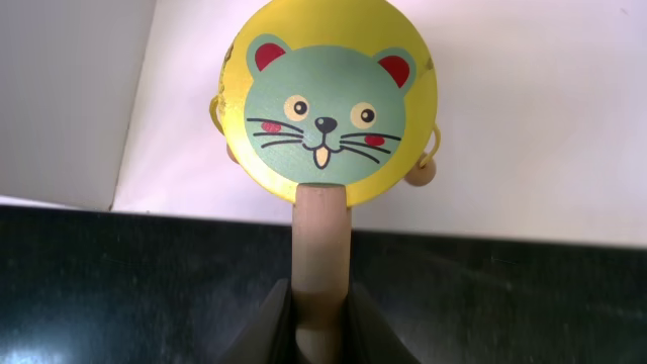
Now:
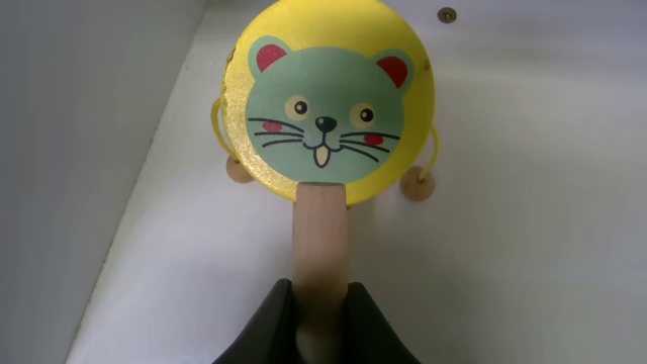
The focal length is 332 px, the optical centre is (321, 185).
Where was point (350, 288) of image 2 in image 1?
on the gripper
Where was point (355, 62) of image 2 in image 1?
moved
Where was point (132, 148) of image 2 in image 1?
[131, 59]
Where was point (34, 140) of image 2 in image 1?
[71, 42]
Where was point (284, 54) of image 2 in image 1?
moved
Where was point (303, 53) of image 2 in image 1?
moved
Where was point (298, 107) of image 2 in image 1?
moved
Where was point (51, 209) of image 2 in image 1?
[88, 92]
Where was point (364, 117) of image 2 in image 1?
moved
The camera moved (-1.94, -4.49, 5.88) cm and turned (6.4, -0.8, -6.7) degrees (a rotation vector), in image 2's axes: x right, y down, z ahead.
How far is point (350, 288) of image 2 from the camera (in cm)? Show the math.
Same point in image 1: it moves with the camera, so can't triangulate
Depth by eye ≈ 9.3 cm
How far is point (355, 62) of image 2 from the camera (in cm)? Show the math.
Same point in image 1: it moved, so can't triangulate
Depth by eye ≈ 7.5 cm
